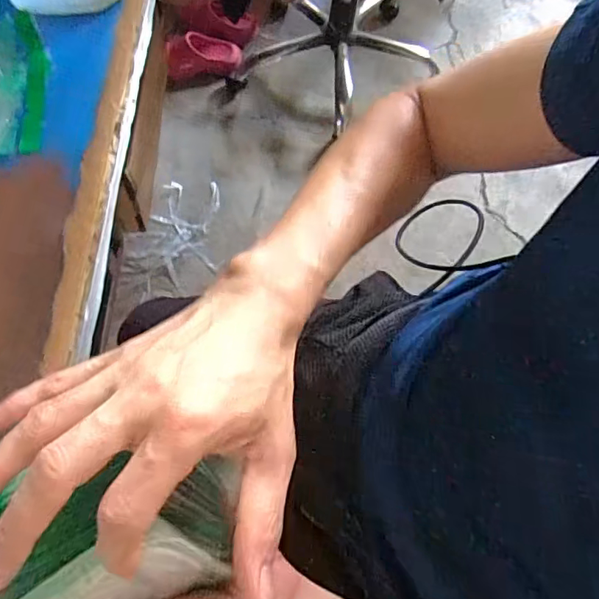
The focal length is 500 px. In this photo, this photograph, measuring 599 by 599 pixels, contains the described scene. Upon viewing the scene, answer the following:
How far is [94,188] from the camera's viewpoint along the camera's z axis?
45.6cm

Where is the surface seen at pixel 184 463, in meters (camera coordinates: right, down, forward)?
(-0.049, 0.066, 0.219)

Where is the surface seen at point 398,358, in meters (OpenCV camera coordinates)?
(0.084, 0.047, 0.469)

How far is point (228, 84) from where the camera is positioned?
1387 mm

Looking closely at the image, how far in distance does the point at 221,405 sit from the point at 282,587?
0.148 metres

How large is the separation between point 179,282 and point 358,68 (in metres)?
0.735

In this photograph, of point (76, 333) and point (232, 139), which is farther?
point (232, 139)

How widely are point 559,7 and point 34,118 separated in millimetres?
1693

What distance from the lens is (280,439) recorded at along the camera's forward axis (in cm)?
25.5

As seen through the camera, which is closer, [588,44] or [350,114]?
[588,44]

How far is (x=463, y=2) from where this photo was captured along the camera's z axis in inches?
60.68

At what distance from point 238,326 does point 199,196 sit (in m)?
1.072

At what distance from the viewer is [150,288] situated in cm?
118.2

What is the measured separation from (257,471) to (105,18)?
20.36 inches

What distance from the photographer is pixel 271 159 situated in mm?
1327

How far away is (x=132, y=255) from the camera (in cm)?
119.6

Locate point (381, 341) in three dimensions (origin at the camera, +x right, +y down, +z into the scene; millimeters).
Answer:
(73, 35, 491)

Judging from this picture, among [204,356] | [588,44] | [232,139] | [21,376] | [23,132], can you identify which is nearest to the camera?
[204,356]

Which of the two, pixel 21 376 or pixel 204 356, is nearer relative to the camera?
pixel 204 356

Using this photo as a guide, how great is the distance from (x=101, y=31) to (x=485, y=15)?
1434mm

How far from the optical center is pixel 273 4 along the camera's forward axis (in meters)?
1.461

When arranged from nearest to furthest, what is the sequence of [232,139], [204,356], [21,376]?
[204,356] → [21,376] → [232,139]

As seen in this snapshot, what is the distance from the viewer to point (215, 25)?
1.463 meters
